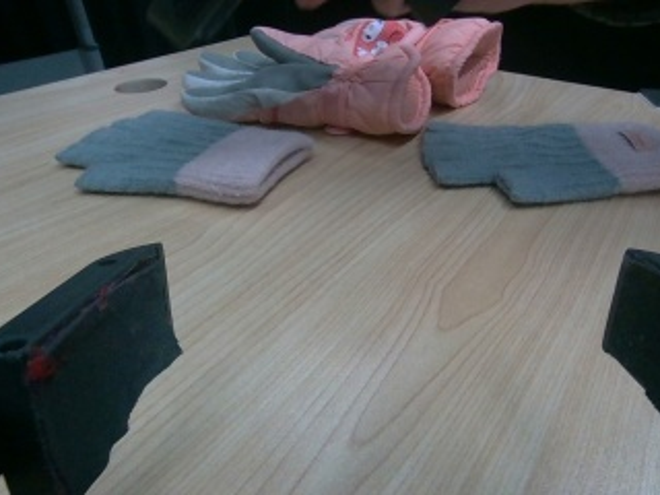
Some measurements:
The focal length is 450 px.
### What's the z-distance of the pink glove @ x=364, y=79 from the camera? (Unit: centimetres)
30 centimetres

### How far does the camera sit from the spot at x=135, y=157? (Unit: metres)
0.28 metres

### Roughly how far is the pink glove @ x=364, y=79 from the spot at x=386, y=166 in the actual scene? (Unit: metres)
0.07 metres

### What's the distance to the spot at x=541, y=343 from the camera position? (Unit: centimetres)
16 centimetres

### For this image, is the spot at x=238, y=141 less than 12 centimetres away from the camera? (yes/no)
No

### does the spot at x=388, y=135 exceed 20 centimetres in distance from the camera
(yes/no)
Yes

